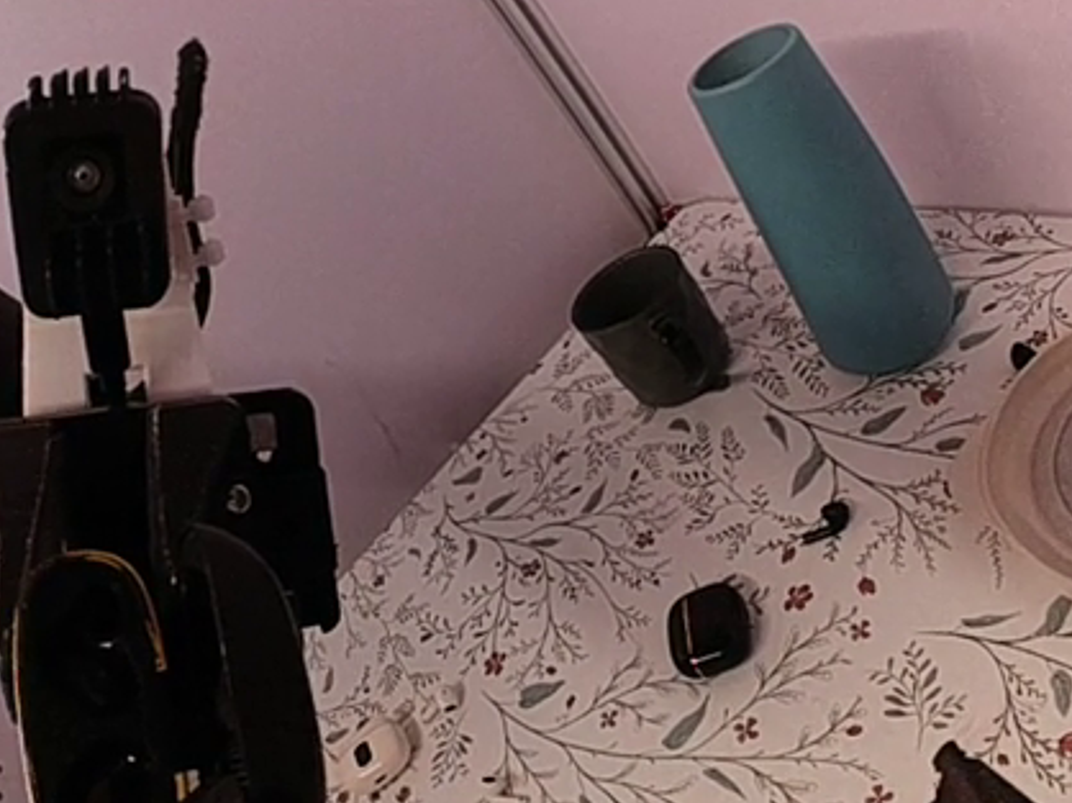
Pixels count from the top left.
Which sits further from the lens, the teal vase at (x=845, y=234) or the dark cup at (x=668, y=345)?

The dark cup is further.

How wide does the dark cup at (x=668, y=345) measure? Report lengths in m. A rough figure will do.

I'd estimate 0.08 metres.

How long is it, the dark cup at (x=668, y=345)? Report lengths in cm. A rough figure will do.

It's about 12 centimetres long.

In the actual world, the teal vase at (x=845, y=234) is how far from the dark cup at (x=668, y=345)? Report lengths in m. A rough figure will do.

approx 0.16 metres

